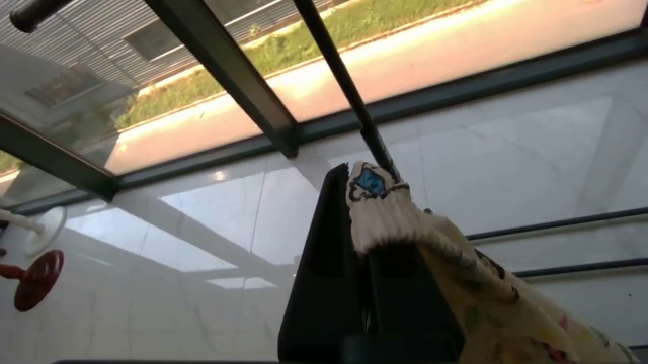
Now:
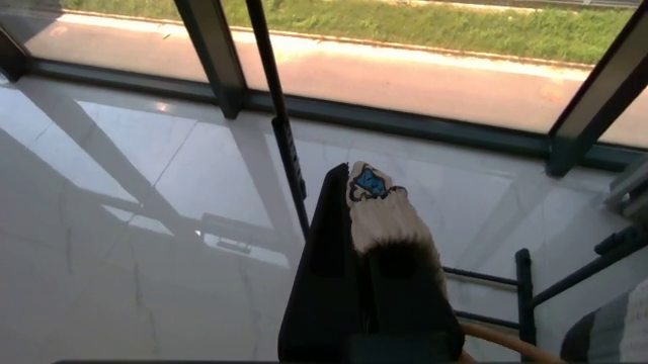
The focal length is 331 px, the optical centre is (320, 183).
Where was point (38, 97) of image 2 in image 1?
[132, 207]
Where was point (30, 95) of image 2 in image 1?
[126, 208]
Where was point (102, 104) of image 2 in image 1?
[181, 192]
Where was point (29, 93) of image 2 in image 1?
[124, 207]
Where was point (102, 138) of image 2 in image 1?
[191, 221]
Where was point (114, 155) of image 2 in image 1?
[207, 232]
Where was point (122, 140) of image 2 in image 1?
[207, 216]
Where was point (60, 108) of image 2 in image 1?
[149, 210]
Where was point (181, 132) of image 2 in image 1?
[255, 189]
